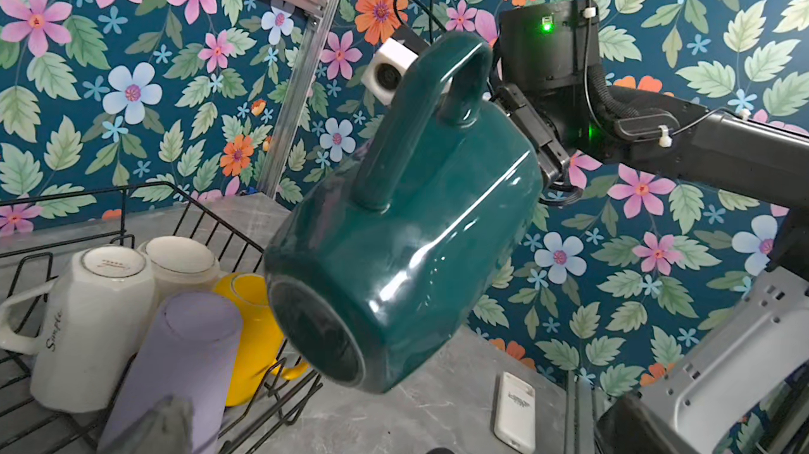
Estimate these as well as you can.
<question>To keep a tool well away from the plain white mug @ (x=99, y=306), on which side of the yellow mug @ (x=242, y=288) should it wait, right or left in the image?</question>
<answer>right</answer>
<question>Relative to the plain white mug @ (x=99, y=306), does the dark green mug @ (x=385, y=256) belong to the background or the foreground of the shot?</question>
<answer>the foreground</answer>
<question>If I tell you to grab whichever is farther right in the image, which do you take, the dark green mug @ (x=385, y=256) or the plain white mug @ (x=99, y=306)?</question>
<answer>the dark green mug</answer>
<question>In this photo, which way should my eyes move to go from the lilac tumbler to the dark green mug @ (x=385, y=256), right or left?</question>
<answer>right</answer>
<question>Were the two exactly the same model, which would appear bigger in this gripper's view, the lilac tumbler or the dark green mug @ (x=385, y=256)?</question>
<answer>the dark green mug</answer>
<question>If the image were mistakenly rotated a full 360 degrees, which side of centre would the lilac tumbler land on, right or left?</question>
<answer>left</answer>
